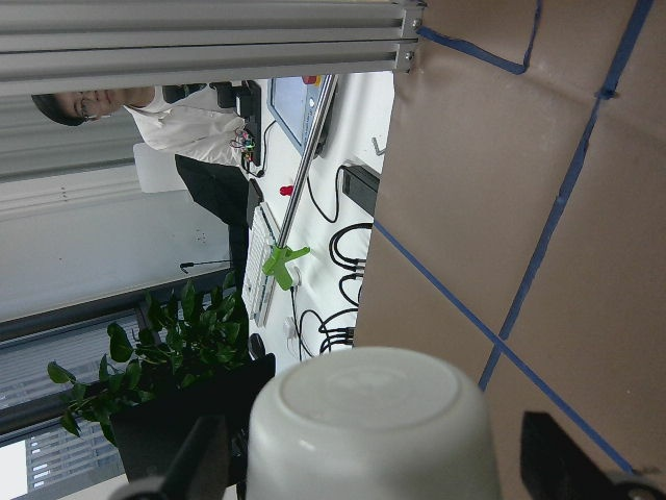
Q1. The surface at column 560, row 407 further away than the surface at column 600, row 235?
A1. yep

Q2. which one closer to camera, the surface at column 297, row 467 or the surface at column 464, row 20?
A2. the surface at column 297, row 467

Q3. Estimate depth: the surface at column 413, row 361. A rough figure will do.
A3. ~13 cm

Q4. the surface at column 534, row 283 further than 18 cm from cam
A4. yep

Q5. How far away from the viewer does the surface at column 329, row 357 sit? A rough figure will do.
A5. ~13 cm

